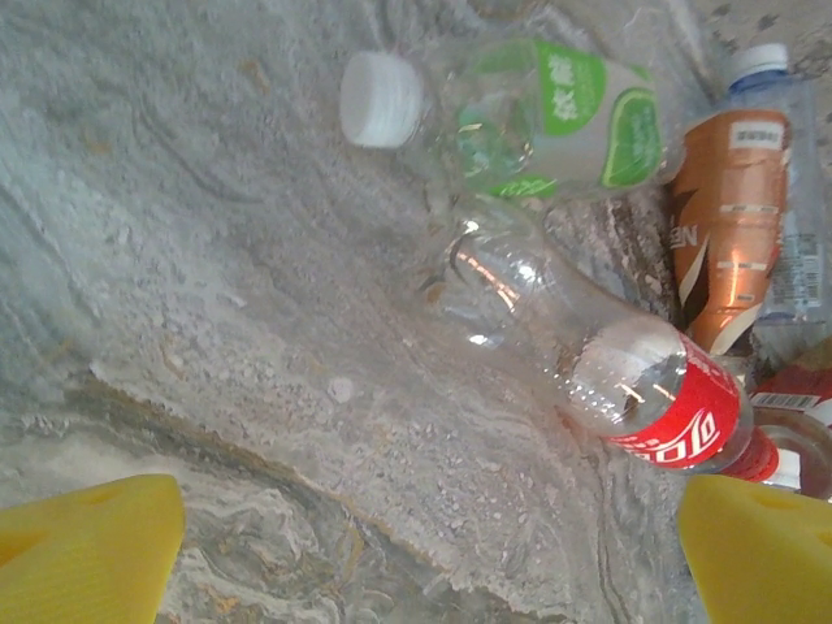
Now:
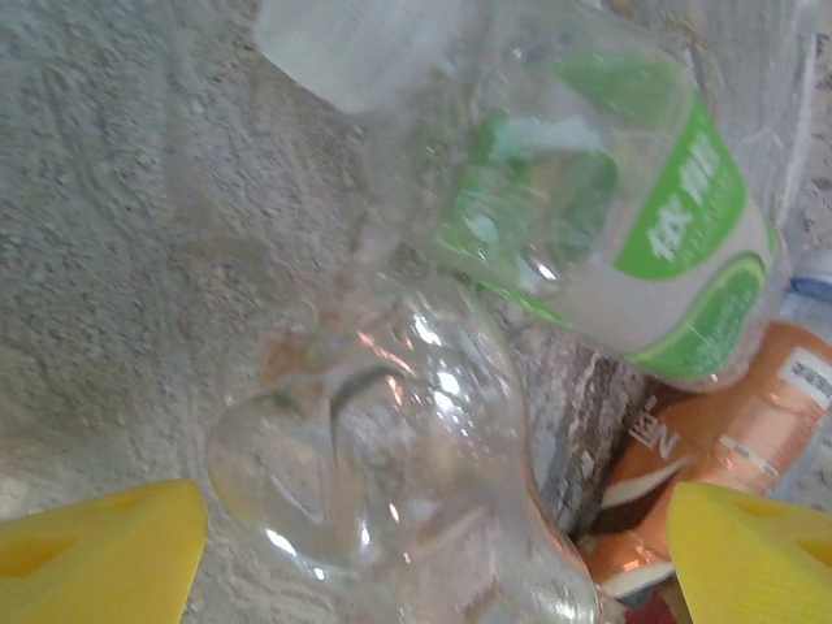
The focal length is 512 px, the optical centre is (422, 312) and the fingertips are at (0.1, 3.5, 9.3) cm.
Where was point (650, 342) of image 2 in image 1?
[603, 164]
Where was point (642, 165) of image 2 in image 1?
[530, 86]
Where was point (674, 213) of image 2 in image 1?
[562, 96]
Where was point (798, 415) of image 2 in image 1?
[762, 163]
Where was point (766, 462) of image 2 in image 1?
[761, 204]
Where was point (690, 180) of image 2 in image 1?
[560, 77]
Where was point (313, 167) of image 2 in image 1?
[390, 180]
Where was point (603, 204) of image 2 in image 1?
[522, 114]
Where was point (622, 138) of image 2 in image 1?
[514, 82]
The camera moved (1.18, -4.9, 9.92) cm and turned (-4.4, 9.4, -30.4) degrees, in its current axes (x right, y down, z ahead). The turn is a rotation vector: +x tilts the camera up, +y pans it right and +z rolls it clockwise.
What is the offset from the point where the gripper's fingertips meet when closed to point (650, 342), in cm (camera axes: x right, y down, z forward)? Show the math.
In image 1: (603, 164)
Lens distortion: small
With the camera's turn undone = (603, 164) rotated by (4.4, -9.4, 30.4) degrees = (576, 219)
Disparity in y = 219 - 342 = -123 px
Pixels from centre = 219 - 312 = -93 px
Depth = (focal length * move down - pixels from centre * move ahead) / disparity = (512 * (-4.9) - (-93) * 9.92) / (-123) = (-2508.8 - (-922.56)) / (-123) = -1586.24 / (-123) = 12.9 cm
Right of the camera = (x - centre x) * depth / focal length = (650 - 422) * 12.9 / 512 = 5.7 cm
Down from the camera = (y - centre y) * depth / focal length = (342 - 312) * 12.9 / 512 = 0.8 cm
Offset = (right, down, depth) - fingertips = (5.7, 0.8, 12.9) - (0.1, 3.5, 9.3) = (5.6, -2.7, 3.6) cm
Between the fingers? no
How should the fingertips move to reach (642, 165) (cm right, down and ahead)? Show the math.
In image 1: (530, 86)
Lens distortion: small
With the camera's turn undone = (530, 86) rotated by (4.4, -9.4, 30.4) degrees = (558, 114)
Disparity in x = 558 - 642 = -84 px
Pixels from centre = 558 - 422 = 136 px
Depth = (focal length * move right - pixels from centre * move ahead) / disparity = (512 * 1.18 - 136 * 9.92) / (-84) = (604.16 - 1349.12) / (-84) = -744.96 / (-84) = 8.9 cm
Right of the camera = (x - centre x) * depth / focal length = (642 - 422) * 8.9 / 512 = 3.8 cm
Down from the camera = (y - centre y) * depth / focal length = (165 - 312) * 8.9 / 512 = -2.6 cm
Offset = (right, down, depth) - fingertips = (3.8, -2.6, 8.9) - (0.1, 3.5, 9.3) = (3.7, -6.1, -0.4) cm
Between the fingers? no
